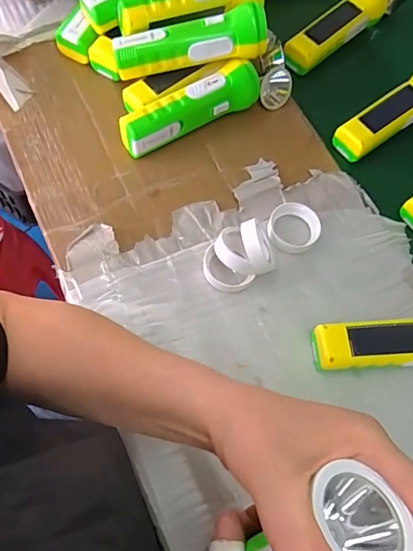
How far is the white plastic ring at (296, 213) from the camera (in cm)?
45.0
